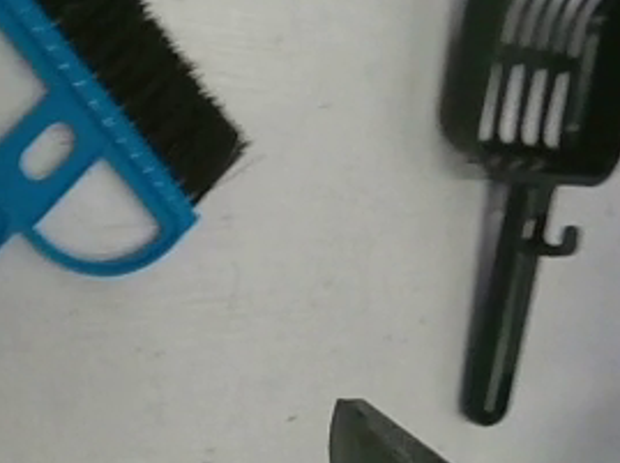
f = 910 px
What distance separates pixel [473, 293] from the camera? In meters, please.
Somewhere near 0.420 m.

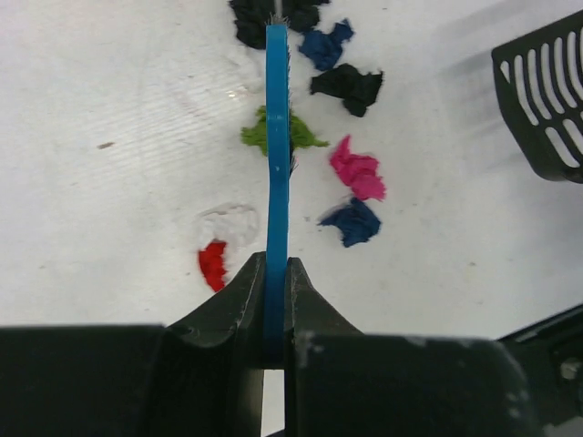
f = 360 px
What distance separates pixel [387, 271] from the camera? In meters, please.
Somewhere near 0.368 m.

